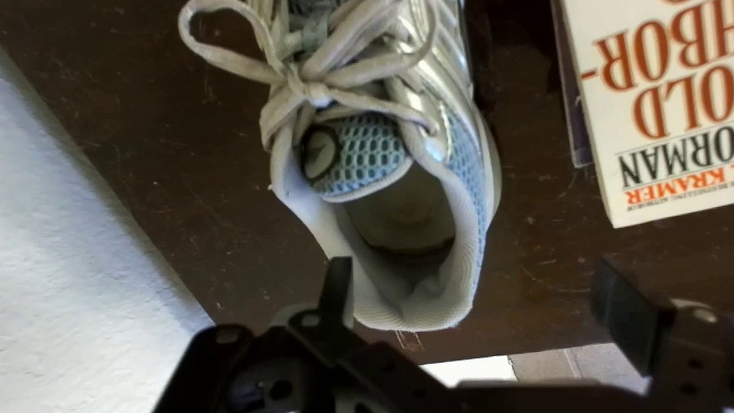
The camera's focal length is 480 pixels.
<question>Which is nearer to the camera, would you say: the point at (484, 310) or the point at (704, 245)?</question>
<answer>the point at (704, 245)</answer>
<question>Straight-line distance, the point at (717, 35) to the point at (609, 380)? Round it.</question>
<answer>151 cm</answer>
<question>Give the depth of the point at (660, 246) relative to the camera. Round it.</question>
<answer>27 cm</answer>
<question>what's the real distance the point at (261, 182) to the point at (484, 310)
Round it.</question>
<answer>17 cm</answer>
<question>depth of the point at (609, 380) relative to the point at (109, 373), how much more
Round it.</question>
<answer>105 cm</answer>
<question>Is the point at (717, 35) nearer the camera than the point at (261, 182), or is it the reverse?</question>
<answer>the point at (717, 35)</answer>
